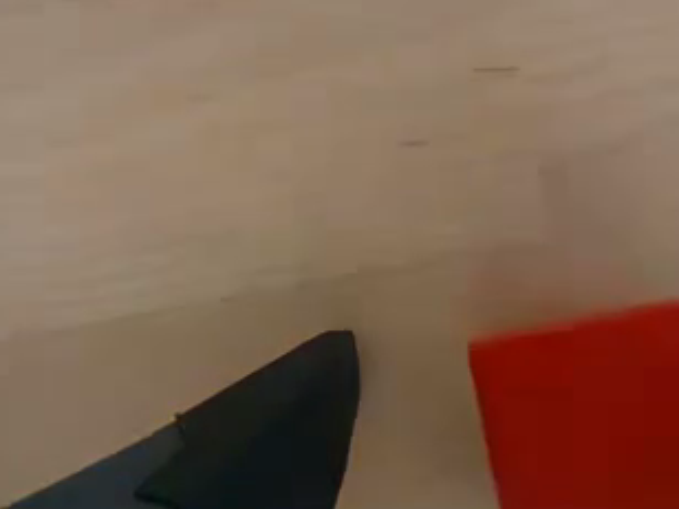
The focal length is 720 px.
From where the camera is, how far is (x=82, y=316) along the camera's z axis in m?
0.10

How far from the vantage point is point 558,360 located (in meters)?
0.08

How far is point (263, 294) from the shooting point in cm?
10.3

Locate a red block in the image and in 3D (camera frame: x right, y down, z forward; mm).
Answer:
[600, 459], at (31, 25, 82)

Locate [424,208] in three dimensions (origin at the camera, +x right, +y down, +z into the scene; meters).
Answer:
(0.012, -0.006, 0.099)

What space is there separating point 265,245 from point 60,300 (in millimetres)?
28

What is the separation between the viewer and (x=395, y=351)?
0.10m

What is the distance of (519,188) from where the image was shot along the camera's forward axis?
9.8 centimetres

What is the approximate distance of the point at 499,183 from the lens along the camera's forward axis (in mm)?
98

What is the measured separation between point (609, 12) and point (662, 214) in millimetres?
30

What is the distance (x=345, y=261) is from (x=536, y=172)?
3.0cm

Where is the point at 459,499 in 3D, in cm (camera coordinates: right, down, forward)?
(1.8, 3.7, 10.6)

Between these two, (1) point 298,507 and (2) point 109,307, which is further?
(2) point 109,307

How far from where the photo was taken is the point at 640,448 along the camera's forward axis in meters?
0.08

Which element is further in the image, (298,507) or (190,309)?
(190,309)

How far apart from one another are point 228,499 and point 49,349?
5.0 cm

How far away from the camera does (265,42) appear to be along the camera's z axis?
0.10 m
